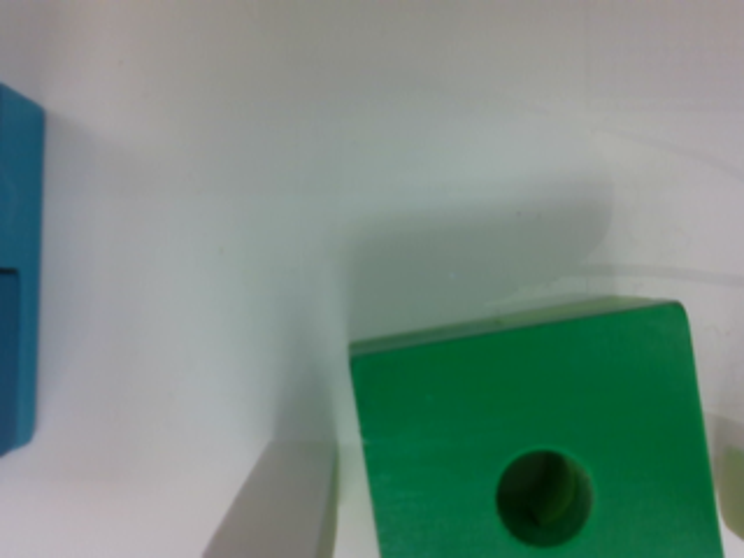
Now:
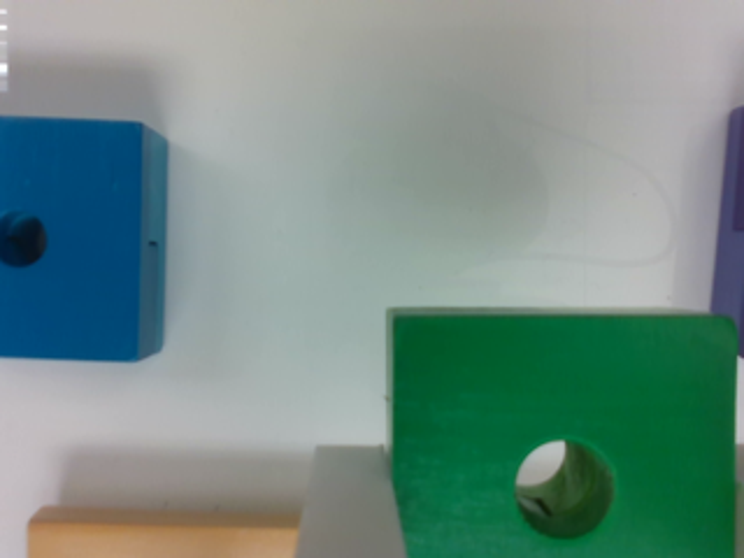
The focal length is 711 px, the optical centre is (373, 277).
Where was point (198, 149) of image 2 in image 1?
[92, 123]
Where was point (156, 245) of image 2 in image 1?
[17, 273]
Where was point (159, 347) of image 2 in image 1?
[27, 435]
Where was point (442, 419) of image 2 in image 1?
moved
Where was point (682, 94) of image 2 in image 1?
out of view
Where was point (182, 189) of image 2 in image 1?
[67, 184]
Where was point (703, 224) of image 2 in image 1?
out of view
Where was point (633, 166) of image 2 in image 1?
out of view
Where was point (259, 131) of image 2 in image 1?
[186, 95]
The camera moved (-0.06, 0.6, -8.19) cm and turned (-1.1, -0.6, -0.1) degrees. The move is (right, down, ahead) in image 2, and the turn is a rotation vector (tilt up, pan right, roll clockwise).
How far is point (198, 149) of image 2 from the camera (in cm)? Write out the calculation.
Same point in image 1: (92, 123)
Lens distortion: small
With the camera's turn undone = (92, 123) rotated by (1.1, 0.6, 0.1) degrees = (100, 109)
Disparity in x = 100 - 198 = -98 px
Pixels from centre = 100 - 373 = -273 px
Depth = (focal length × move right - pixels from centre × move ahead) / disparity = (711 × (-0.06) - (-273) × (-8.19)) / (-98) = (-42.66 - 2235.87) / (-98) = -2278.53 / (-98) = 23.3 cm
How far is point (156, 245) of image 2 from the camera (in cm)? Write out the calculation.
Same point in image 1: (17, 273)
Lens distortion: small
With the camera's turn undone = (17, 273) rotated by (1.1, 0.6, 0.1) degrees = (26, 259)
Disparity in x = 26 - 156 = -130 px
Pixels from centre = 26 - 373 = -347 px
Depth = (focal length × move right - pixels from centre × move ahead) / disparity = (711 × (-0.06) - (-347) × (-8.19)) / (-130) = (-42.66 - 2841.93) / (-130) = -2884.59 / (-130) = 22.2 cm
